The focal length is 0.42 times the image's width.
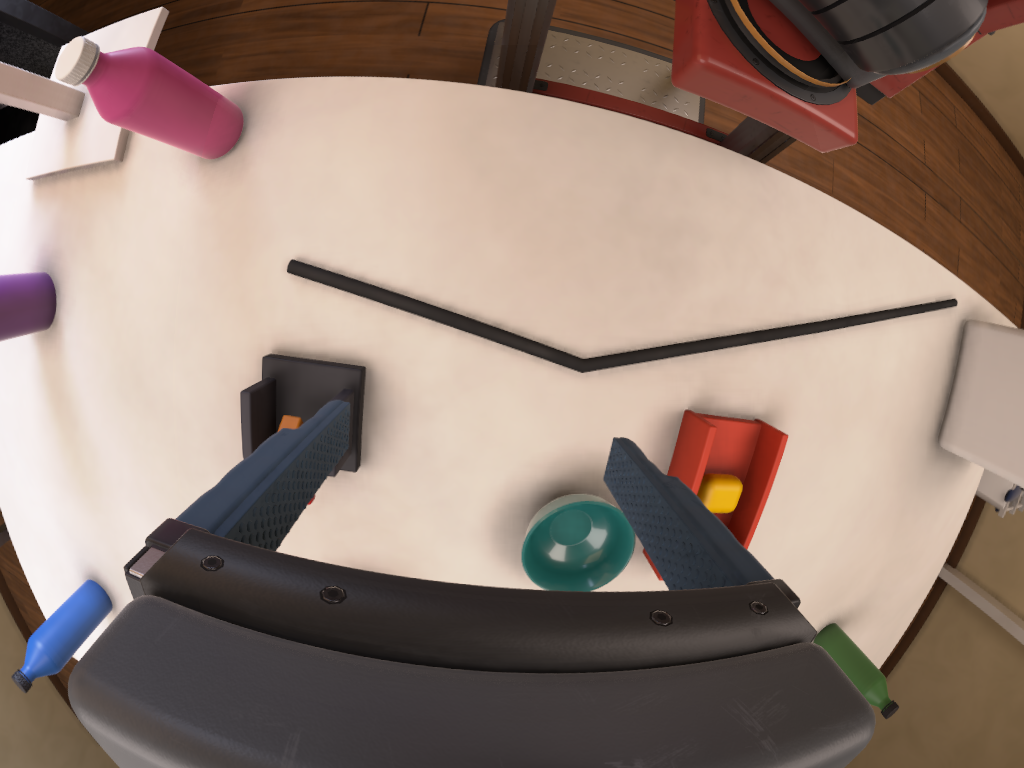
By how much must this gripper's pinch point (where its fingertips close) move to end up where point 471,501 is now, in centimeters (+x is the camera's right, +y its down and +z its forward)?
(-2.1, 7.6, 16.9)

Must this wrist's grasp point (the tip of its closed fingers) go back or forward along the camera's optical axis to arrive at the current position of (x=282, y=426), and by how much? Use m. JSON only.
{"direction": "forward", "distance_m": 0.081}

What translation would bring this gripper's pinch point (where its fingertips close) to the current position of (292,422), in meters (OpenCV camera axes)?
(-0.147, 0.000, 0.085)

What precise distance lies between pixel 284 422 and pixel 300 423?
0.013 m

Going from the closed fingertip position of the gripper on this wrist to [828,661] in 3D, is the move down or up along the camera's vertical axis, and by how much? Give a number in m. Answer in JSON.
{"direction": "down", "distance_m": 0.022}

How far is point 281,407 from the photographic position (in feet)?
1.066

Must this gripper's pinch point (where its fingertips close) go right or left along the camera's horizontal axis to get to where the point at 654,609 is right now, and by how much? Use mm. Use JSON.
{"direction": "right", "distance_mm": 42}

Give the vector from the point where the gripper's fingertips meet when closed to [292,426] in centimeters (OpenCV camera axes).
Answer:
(-14.6, 0.2, 8.3)

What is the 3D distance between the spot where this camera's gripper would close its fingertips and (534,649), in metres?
0.149

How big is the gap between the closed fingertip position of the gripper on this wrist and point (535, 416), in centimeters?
15.8

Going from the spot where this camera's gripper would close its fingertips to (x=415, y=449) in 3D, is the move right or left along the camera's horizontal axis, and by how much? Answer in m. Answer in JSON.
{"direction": "left", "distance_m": 0.067}

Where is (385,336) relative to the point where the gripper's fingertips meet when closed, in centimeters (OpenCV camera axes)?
(-8.6, -6.7, 12.9)

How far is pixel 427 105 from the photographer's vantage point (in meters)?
0.293

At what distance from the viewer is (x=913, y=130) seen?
1015 millimetres

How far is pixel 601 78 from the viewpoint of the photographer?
2.590ft

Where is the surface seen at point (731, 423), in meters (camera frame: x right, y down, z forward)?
(0.202, 0.036, 0.362)

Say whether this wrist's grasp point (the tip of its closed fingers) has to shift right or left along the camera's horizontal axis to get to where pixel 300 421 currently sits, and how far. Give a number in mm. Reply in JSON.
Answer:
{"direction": "left", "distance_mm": 142}

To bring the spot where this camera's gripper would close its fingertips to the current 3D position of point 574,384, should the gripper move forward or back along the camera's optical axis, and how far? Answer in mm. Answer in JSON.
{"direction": "forward", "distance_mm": 151}
